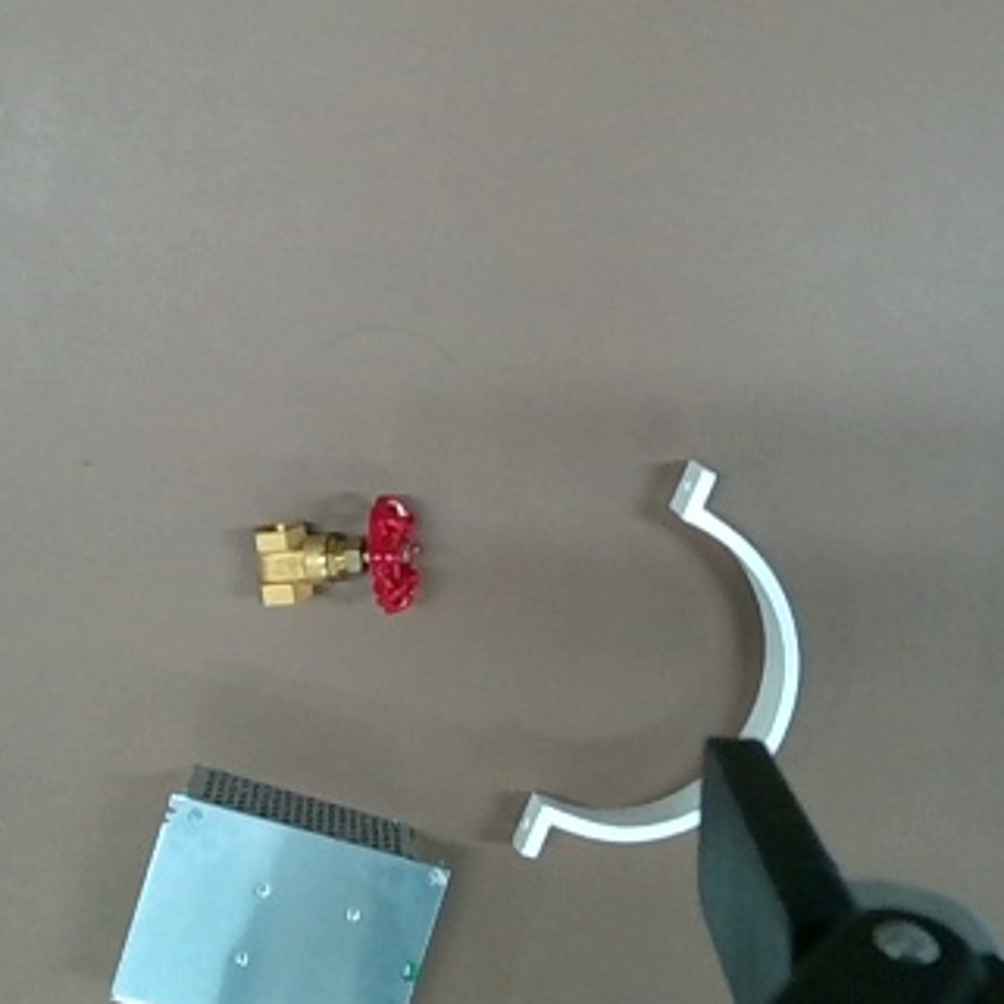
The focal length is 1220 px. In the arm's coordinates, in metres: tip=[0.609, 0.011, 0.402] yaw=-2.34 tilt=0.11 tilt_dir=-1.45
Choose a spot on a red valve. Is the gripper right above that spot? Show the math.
Red valve: pixel (392, 520)
Where the gripper would land: (340, 478)
Error right in the image ≈ 0.023 m
Error up in the image ≈ -0.015 m
Image right, in the arm's axes = (cos(yaw), sin(yaw)) = (cos(-2.34), sin(-2.34)) = (-0.696, -0.718)
Image up, in the arm's axes = (-sin(yaw), cos(yaw)) = (0.718, -0.696)
Move = error right × image right + error up × image up = 0.023 × (-0.696, -0.718) + (-0.015) × (0.718, -0.696) = (-0.027, -0.006) m
Target = tip + move = (0.609, 0.011) + (-0.027, -0.006) = (0.582, 0.005) m
Length of the move = √((-0.027)² + (-0.006)²) = 0.028 m
Lined up (within 0.02 m)? 0.028 ≥ 0.02, so no
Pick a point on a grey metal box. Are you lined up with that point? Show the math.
Grey metal box: pixel (289, 908)
Where the gripper would land: (340, 478)
Error right in the image ≈ -0.026 m
Error up in the image ≈ -0.187 m
Image right, in the arm's axes = (cos(yaw), sin(yaw)) = (cos(-2.34), sin(-2.34)) = (-0.696, -0.718)
Image up, in the arm's axes = (-sin(yaw), cos(yaw)) = (0.718, -0.696)
Move = error right × image right + error up × image up = -0.026 × (-0.696, -0.718) + (-0.187) × (0.718, -0.696) = (-0.116, 0.149) m
Target = tip + move = (0.609, 0.011) + (-0.116, 0.149) = (0.493, 0.160) m
Length of the move = √((-0.116)² + 0.149²) = 0.189 m
Lined up (within 0.02 m)? 0.189 ≥ 0.02, so no
